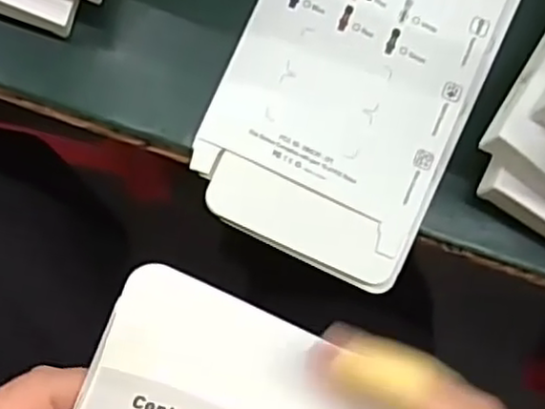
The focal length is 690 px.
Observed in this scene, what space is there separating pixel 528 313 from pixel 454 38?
763 mm

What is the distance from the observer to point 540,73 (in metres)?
0.34

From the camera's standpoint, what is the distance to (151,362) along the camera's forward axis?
20.8cm

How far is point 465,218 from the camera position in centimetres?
36.3

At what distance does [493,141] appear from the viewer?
327mm

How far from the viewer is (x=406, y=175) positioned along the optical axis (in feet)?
1.16

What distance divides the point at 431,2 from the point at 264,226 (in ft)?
0.47

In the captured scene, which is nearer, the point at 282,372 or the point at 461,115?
the point at 282,372

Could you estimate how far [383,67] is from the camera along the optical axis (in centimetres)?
36.3

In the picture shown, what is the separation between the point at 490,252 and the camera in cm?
36.3

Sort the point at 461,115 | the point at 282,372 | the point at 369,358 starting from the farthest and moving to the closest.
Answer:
the point at 461,115, the point at 282,372, the point at 369,358

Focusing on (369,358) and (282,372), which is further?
(282,372)

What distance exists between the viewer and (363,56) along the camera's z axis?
36.2 cm

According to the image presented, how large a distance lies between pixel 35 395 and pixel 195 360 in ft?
0.17

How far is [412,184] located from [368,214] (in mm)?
27

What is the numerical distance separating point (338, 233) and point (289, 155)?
0.04 m

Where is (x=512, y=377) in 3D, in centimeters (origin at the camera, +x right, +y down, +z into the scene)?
(36.4, 26.4, 103.5)

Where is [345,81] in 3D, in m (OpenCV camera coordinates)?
(0.036, -0.060, 0.359)

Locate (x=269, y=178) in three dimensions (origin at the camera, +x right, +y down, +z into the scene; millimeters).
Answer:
(-2, -12, 344)

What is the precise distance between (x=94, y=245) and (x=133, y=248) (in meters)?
0.03

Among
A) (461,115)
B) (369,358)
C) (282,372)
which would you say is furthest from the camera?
(461,115)

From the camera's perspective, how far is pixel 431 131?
1.180 feet
